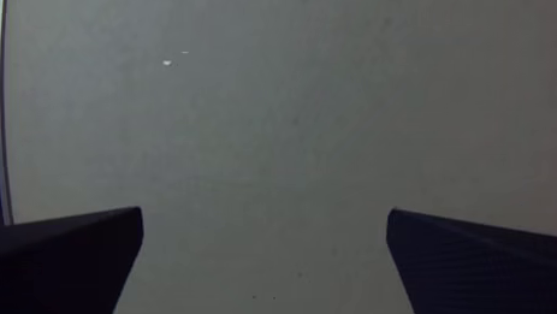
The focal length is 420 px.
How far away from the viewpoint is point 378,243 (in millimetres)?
573

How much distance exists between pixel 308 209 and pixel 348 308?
16.8 centimetres

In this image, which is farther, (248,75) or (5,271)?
(248,75)

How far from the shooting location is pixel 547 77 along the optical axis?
540 mm

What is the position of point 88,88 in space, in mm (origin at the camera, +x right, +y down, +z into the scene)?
(-271, -93, 545)

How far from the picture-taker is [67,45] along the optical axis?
535mm

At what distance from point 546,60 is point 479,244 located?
2.043 feet

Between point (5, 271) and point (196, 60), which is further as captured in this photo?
point (196, 60)

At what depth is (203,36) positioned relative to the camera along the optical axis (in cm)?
53.4

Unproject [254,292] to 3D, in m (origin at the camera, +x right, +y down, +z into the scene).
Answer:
(-0.034, 0.199, 0.584)

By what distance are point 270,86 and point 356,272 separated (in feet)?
0.956

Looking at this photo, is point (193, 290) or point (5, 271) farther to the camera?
point (193, 290)

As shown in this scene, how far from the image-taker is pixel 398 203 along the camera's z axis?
565mm

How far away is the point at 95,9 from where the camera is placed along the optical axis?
20.77 inches

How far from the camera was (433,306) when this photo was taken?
85 mm

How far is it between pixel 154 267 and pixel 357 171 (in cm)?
32.3

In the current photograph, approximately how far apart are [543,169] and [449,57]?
9.51 inches

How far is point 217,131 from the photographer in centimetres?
55.3

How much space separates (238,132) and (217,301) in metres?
0.252

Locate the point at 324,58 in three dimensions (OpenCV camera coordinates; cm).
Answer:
(6.1, -13.0, 53.8)

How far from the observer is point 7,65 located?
539 millimetres
